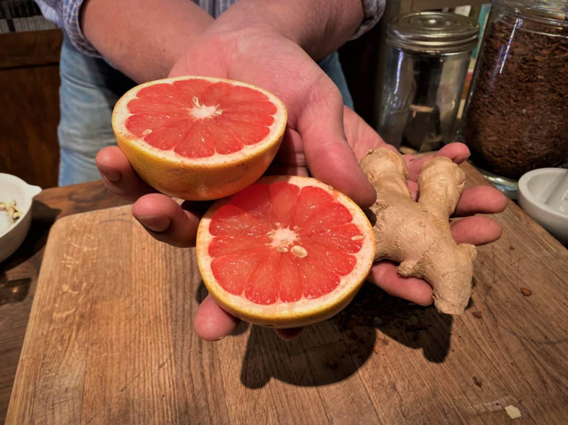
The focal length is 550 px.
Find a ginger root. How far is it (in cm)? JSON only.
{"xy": [422, 225], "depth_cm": 34.8}
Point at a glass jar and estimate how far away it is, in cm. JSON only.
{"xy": [424, 78], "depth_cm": 56.4}
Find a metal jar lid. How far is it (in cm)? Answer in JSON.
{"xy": [433, 32], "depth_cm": 51.6}
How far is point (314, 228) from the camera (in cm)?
33.9
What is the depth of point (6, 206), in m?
0.467
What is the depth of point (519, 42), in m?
0.448
